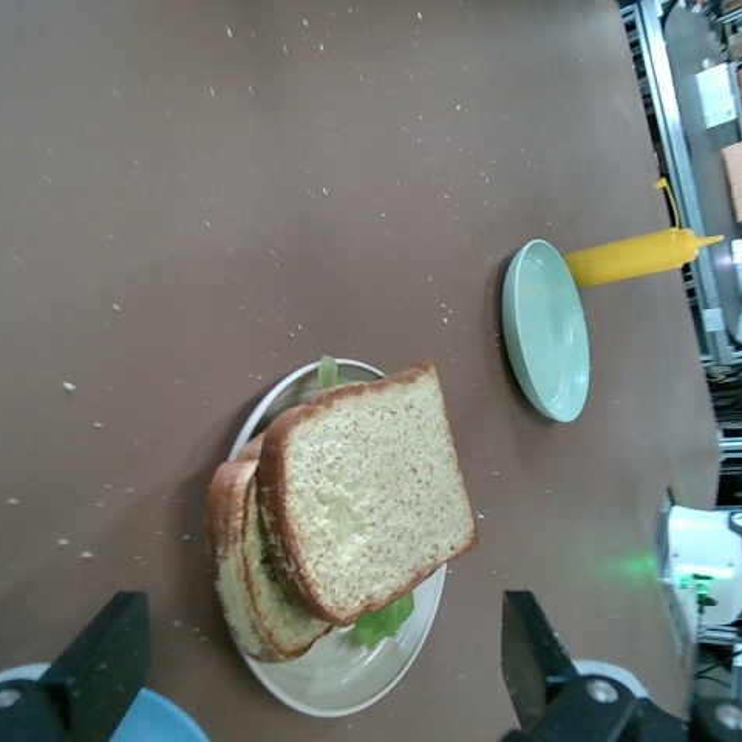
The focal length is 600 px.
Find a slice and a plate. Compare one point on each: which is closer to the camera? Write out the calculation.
Slice: at (365, 506), depth ≈ 29.9 cm
Plate: at (543, 323), depth ≈ 66.8 cm
Comparison: 29.9 < 66.8
Closer to the camera: slice
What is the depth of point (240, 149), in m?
0.36
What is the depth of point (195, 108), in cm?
33.3
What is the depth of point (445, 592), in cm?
46.1
